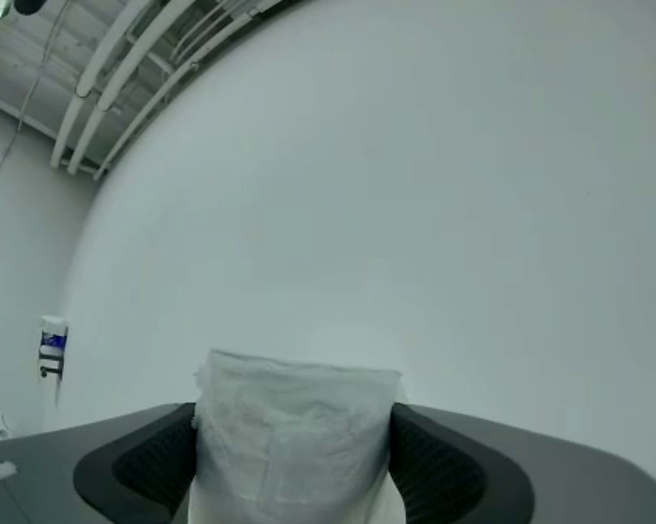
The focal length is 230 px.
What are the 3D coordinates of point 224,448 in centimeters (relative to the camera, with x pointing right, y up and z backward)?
(-3.3, -6.1, -5.9)

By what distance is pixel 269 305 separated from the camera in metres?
0.200

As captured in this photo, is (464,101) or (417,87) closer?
(464,101)

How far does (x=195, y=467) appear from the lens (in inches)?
2.42

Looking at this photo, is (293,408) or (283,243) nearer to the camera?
(293,408)

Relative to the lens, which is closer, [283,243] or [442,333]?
[442,333]

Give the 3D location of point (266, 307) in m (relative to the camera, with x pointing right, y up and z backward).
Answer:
(-0.054, -0.040, -0.200)

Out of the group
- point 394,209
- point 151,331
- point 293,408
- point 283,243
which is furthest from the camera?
point 151,331

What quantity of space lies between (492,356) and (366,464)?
3.90 inches

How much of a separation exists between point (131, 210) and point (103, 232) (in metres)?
0.345

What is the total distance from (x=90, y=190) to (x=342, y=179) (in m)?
2.406

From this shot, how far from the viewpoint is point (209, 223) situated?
298 mm

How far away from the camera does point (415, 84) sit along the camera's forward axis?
0.729 feet

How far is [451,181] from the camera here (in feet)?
0.551

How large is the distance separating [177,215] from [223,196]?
0.126 meters

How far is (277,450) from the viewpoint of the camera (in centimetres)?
5.7

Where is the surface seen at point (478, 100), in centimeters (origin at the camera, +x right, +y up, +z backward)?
(14.0, 14.9, -18.2)

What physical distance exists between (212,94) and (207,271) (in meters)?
0.646

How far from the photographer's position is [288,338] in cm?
17.9

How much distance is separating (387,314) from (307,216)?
11.7 centimetres

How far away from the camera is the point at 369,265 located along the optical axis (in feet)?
0.567

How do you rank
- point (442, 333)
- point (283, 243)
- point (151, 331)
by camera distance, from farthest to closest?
point (151, 331)
point (283, 243)
point (442, 333)

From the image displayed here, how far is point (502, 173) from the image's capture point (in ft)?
0.498
